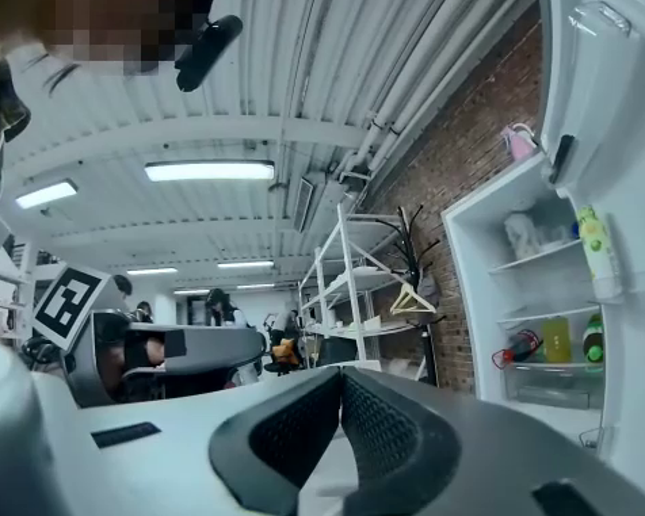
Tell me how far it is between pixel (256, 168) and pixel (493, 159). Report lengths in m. 1.93 m
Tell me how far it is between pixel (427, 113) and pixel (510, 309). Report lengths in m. 1.62 m
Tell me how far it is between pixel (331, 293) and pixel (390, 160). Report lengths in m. 1.58 m
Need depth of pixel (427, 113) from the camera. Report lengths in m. 1.38 m
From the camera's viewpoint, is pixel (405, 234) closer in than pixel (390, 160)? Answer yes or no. yes
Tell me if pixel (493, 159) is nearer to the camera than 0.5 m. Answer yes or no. no
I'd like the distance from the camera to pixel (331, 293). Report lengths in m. 2.20 m
